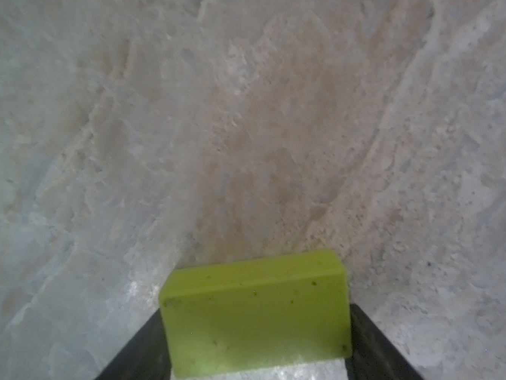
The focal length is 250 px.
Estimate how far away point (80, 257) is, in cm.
9.4
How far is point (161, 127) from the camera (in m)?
0.087
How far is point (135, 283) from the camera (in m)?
0.096
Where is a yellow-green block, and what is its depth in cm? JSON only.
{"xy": [262, 312], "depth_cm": 8.1}
